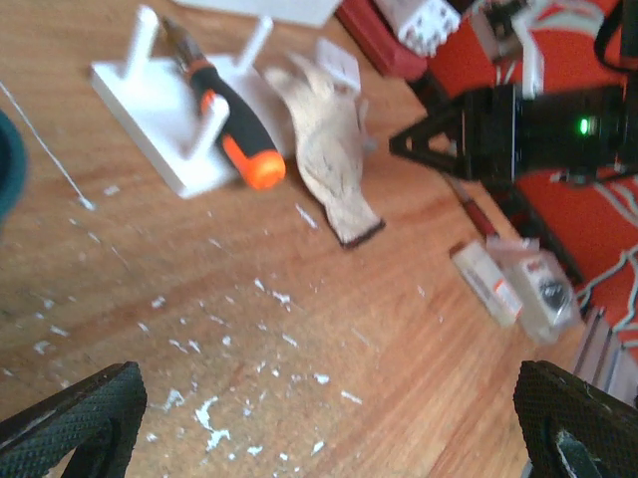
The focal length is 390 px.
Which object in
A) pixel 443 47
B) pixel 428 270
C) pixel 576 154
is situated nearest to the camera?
pixel 576 154

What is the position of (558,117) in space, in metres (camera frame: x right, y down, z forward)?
(0.151, -0.082, 0.249)

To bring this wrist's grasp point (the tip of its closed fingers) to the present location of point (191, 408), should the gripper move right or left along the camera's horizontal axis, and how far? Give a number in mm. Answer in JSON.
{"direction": "left", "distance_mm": 77}

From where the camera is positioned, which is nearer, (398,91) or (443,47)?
(398,91)

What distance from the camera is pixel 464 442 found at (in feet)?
1.061

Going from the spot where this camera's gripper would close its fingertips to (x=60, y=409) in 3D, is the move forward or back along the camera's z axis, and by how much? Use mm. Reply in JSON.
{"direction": "back", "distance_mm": 27}

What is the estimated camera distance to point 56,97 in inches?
10.70

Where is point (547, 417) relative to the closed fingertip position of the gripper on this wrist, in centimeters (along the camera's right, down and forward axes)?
(4.6, 0.3, -1.4)

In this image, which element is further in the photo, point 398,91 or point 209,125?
point 398,91

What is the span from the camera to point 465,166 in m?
0.275

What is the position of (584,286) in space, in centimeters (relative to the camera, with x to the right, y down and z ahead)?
(43.1, 7.1, 64.0)

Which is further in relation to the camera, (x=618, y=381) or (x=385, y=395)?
(x=618, y=381)

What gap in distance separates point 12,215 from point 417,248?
1.146ft

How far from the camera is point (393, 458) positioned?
10.95 inches

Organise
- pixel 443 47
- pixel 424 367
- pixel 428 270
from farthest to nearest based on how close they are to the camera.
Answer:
pixel 443 47 > pixel 428 270 > pixel 424 367

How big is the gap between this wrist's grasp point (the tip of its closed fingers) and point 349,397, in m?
0.205

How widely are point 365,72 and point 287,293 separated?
41.9 centimetres

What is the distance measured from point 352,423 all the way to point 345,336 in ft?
0.213

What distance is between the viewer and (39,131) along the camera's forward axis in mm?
252

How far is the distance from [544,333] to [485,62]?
456mm

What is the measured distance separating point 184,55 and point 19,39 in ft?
0.370

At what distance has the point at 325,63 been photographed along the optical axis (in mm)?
401

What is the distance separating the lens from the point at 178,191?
0.285 metres

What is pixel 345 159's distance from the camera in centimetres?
37.4

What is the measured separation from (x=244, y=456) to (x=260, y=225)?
0.550 feet

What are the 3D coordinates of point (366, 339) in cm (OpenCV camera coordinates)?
(3.3, 7.9, 32.1)

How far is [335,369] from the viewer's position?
289 mm
